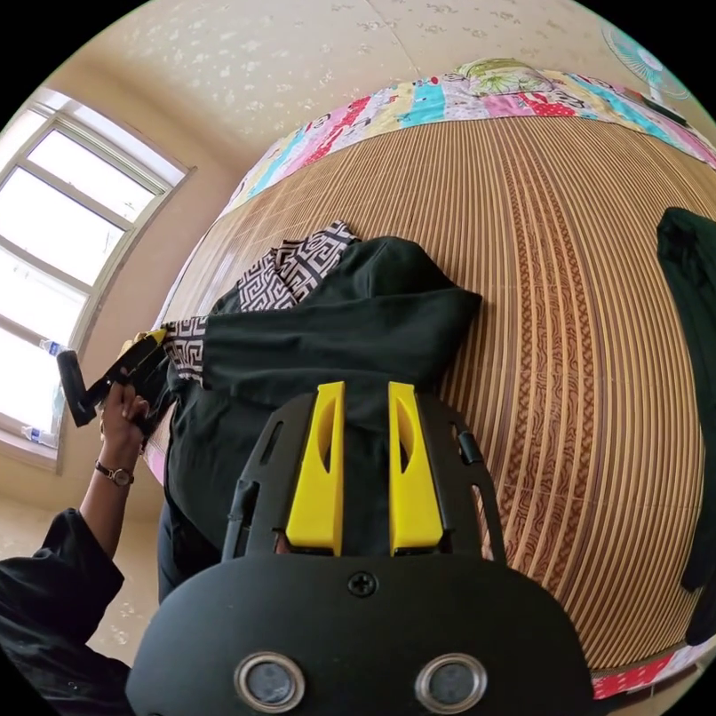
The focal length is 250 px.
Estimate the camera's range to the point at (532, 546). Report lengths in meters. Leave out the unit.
0.125

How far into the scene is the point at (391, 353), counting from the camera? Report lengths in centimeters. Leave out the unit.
23.3

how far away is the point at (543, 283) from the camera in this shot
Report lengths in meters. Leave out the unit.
0.212

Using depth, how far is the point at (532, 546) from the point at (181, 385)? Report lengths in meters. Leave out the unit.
0.614

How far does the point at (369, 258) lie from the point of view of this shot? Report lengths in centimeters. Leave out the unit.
29.6

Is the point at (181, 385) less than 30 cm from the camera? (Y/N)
N.

